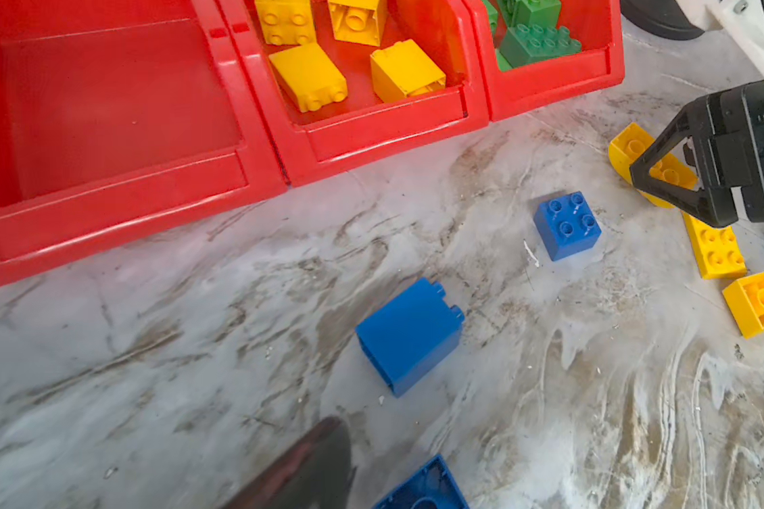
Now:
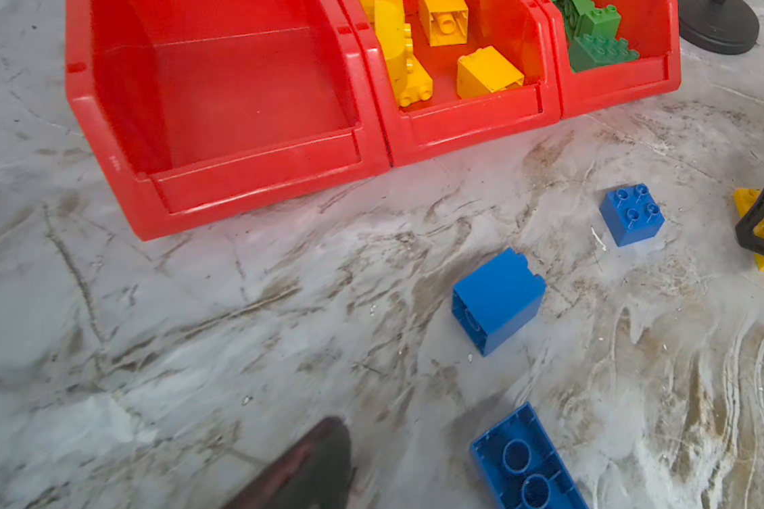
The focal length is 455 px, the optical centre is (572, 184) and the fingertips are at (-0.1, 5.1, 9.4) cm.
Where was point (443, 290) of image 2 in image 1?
[353, 324]
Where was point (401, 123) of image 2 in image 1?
[297, 138]
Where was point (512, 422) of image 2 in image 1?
[419, 479]
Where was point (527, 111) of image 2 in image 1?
[449, 115]
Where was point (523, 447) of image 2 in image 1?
[432, 506]
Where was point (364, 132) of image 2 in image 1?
[250, 151]
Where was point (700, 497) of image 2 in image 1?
out of view
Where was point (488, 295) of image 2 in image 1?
[391, 335]
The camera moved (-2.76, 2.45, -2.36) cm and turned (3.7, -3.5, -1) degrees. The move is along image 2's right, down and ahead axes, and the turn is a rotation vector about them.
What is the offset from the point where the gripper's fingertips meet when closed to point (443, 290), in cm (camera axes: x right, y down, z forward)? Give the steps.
In image 1: (353, 324)
Lens distortion: small
Corrected for the turn = (353, 324) rotated by (-3.7, 3.5, 1) degrees = (379, 349)
Shift in x = 379 - 443 = -64 px
Pixels from centre = 379 - 572 = -193 px
Depth = (focal length × move right - pixels from centre × move ahead) / shift = (455 × (-2.76) - (-193) × (-2.36)) / (-64) = (-1255.8 - 455.48) / (-64) = -1711.28 / (-64) = 26.7 cm
Right of the camera ≈ -7.5 cm
Down from the camera ≈ 5.8 cm
Offset = (right, down, depth) - fingertips = (-7.5, 5.8, 26.7) - (-0.1, 5.1, 9.4) = (-7.4, 0.7, 17.3) cm
Between the fingers? no
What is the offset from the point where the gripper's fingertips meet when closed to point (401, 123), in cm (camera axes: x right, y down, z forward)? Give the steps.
In image 1: (297, 138)
Lens distortion: small
Corrected for the turn = (297, 138) rotated by (-3.7, 3.5, 1) degrees = (335, 164)
Shift in x = 335 - 401 = -66 px
Pixels from centre = 335 - 572 = -237 px
Depth = (focal length × move right - pixels from centre × move ahead) / shift = (455 × (-2.76) - (-237) × (-2.36)) / (-66) = (-1255.8 - 559.32) / (-66) = -1815.12 / (-66) = 27.5 cm
Right of the camera ≈ -10.3 cm
Down from the camera ≈ -3.5 cm
Offset = (right, down, depth) - fingertips = (-10.3, -3.5, 27.5) - (-0.1, 5.1, 9.4) = (-10.2, -8.6, 18.1) cm
Between the fingers? no
